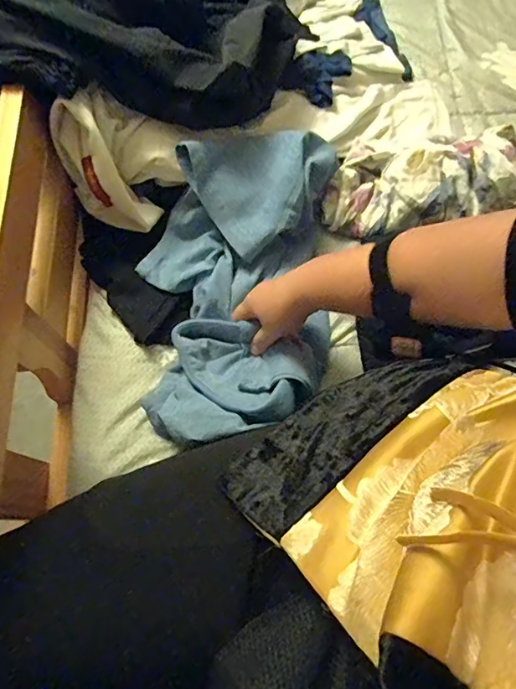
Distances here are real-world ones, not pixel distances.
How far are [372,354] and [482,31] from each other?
1.984 feet

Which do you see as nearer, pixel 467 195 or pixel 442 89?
pixel 467 195

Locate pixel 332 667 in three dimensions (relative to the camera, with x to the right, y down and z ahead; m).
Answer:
(0.043, 0.186, 0.276)

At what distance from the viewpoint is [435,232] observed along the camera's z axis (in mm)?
386

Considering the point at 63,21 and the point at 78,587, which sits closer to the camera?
the point at 78,587

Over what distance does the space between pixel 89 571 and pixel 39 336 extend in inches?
9.63

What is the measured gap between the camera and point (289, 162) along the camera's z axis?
59.3 centimetres

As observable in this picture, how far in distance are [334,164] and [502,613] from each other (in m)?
0.557

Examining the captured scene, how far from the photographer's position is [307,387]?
52.3cm

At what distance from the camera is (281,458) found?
40.8cm

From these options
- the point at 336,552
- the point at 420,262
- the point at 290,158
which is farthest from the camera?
the point at 290,158

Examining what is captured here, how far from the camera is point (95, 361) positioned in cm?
58.1

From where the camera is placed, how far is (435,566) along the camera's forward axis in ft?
0.693

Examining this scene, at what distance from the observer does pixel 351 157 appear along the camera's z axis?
2.218 ft

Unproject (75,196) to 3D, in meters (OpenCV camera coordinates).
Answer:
(-0.242, -0.196, 0.634)

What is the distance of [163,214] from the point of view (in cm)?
62.9

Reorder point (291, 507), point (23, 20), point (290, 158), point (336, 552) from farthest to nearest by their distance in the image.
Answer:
point (290, 158) > point (23, 20) > point (291, 507) > point (336, 552)

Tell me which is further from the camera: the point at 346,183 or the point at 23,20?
the point at 346,183

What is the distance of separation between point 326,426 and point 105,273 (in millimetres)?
364

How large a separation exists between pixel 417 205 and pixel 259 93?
0.845 feet

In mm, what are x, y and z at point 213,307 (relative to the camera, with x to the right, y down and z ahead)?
(-55, -46, 588)

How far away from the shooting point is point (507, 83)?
738 millimetres

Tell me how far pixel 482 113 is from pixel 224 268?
486 millimetres
